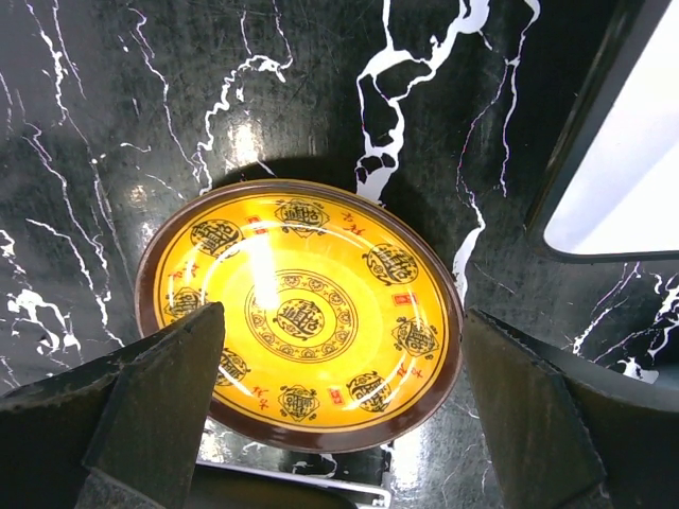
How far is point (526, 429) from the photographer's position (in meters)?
0.094

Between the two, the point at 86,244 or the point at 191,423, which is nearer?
the point at 191,423

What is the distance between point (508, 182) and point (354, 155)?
0.200ft

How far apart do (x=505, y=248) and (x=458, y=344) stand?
4.5cm

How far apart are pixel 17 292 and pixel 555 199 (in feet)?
0.851

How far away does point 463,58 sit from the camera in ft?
0.468

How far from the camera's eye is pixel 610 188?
0.340ft

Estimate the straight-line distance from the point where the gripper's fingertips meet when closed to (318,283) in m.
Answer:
0.035

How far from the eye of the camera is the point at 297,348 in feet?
0.658

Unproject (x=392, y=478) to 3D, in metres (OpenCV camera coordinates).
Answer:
(0.030, 0.136, 0.255)

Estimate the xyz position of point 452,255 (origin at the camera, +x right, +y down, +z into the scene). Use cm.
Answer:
(4.7, -0.2, 17.9)

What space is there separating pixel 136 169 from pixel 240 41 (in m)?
0.072

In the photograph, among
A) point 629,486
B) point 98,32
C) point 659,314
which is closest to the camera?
point 629,486

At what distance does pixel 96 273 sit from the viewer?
208mm

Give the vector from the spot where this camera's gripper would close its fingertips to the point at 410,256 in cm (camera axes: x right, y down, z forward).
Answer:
(2.8, -2.1, 1.4)

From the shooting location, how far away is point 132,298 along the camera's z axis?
8.39 inches

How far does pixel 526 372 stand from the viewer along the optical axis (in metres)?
0.094

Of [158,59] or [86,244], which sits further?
[86,244]

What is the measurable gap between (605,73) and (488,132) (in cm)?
7.9

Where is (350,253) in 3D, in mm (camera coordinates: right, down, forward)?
(3, -2, 169)

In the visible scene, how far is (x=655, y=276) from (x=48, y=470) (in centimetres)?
20.8

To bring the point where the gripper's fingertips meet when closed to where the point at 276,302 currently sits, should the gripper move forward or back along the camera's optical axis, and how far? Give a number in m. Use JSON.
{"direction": "forward", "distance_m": 0.040}

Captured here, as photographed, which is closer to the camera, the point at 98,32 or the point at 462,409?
the point at 98,32

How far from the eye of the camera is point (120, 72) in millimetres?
159

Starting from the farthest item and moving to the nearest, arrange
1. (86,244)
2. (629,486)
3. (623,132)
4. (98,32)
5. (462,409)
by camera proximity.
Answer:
(462,409) > (86,244) > (98,32) > (623,132) > (629,486)

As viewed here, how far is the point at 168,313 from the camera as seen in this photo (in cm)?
19.1

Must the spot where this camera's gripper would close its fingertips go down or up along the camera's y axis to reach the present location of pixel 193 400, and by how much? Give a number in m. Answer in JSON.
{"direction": "down", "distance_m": 0.021}
